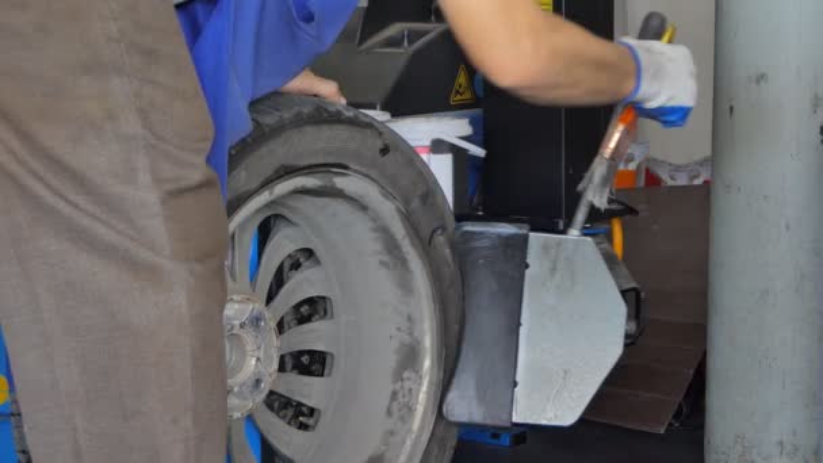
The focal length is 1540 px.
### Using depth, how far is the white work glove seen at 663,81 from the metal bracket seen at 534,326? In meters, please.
I'd say 0.40 m.

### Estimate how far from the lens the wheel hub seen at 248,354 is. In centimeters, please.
The camera is 192 cm from the wheel hub seen at 248,354.

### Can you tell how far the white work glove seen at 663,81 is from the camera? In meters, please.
The depth is 1.99 m.

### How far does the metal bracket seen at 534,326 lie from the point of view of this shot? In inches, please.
The depth is 85 in.

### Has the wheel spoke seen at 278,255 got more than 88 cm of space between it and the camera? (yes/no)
yes

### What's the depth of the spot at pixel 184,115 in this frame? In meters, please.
Its depth is about 1.57 m.

